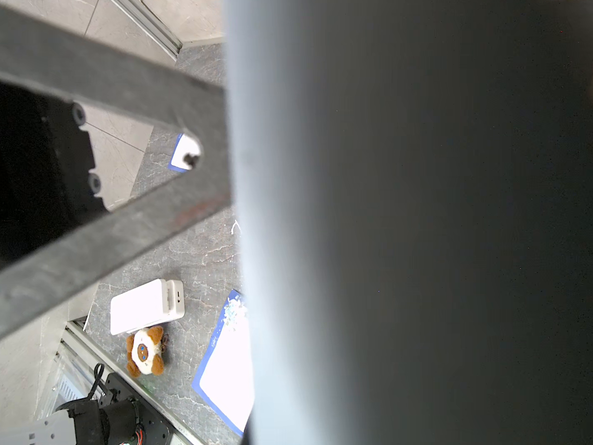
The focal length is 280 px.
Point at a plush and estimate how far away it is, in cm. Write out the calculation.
Position in the image: (143, 343)
Edge pixels: (127, 352), (162, 351)
Size in the image = sqrt((162 - 127)^2 + (352 - 351)^2) = 35 px
Physical size: about 6.6 cm
Depth = focal length * physical size / size in the image = 280 * 6.6 / 35 = 52.8 cm
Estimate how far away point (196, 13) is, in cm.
63.2
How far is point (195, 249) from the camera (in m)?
0.549
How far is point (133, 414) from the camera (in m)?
0.500
